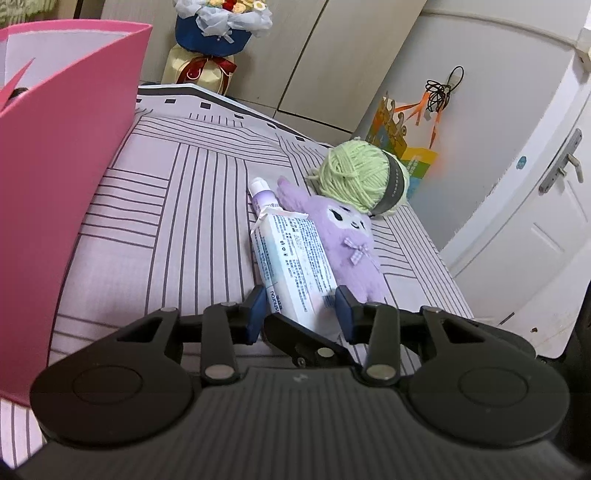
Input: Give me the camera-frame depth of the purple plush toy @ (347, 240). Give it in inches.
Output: Its depth is about 8.2 inches.
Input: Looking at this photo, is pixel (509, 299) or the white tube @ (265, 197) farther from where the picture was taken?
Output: Pixel (509, 299) is deeper.
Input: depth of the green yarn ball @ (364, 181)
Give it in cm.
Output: About 25.3 centimetres from the camera.
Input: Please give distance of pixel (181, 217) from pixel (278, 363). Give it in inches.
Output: The distance is about 5.0 inches.
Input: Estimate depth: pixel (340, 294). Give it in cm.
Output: It's about 14.6 centimetres away.
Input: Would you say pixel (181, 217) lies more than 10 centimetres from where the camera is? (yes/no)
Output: Yes.
